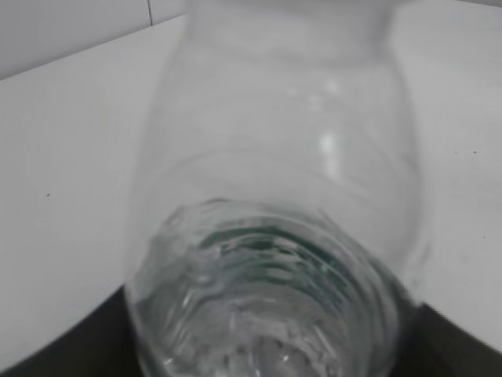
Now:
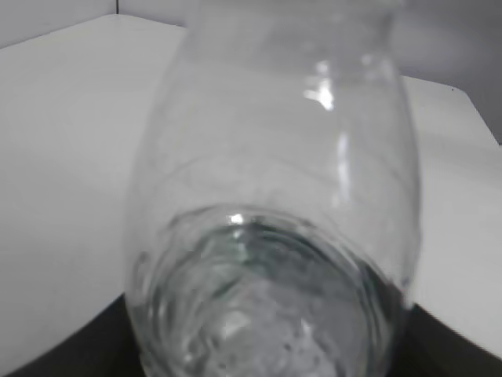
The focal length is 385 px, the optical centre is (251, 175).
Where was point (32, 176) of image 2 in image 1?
[260, 79]
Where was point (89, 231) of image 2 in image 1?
[304, 112]
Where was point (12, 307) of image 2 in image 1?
[266, 141]
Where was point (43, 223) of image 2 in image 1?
[274, 104]
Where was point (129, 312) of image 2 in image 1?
on the gripper
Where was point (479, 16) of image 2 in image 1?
out of view
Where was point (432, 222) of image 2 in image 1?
out of view
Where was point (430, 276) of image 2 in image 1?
out of view
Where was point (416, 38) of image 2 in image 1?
out of view
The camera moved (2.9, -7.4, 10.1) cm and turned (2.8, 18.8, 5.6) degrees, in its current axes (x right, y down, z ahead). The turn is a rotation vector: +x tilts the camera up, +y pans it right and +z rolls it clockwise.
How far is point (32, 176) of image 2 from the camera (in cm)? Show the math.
Same point in image 1: (260, 79)
Lens distortion: small
With the camera's turn undone = (260, 79) rotated by (-2.8, -18.8, -5.6) degrees = (122, 100)
Disparity in x = 122 - 32 = 90 px
Pixels from centre = 122 - 251 = -129 px
Depth = (focal length · move right - pixels from centre · move ahead) / disparity = (385 · 2.9 - (-129) · 10.1) / 90 = (1116.5 - (-1302.9)) / 90 = 2419.4 / 90 = 26.9 cm
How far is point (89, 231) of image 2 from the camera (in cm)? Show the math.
Same point in image 1: (304, 112)
Lens distortion: small
With the camera's turn undone = (304, 112) rotated by (-2.8, -18.8, -5.6) degrees = (171, 132)
Disparity in y = 132 - 231 = -99 px
Pixels from centre = 132 - 175 = -43 px
Depth = (focal length · move down - pixels from centre · move ahead) / disparity = (385 · (-7.4) - (-43) · 10.1) / (-99) = (-2849 - (-434.3)) / (-99) = -2414.7 / (-99) = 24.4 cm
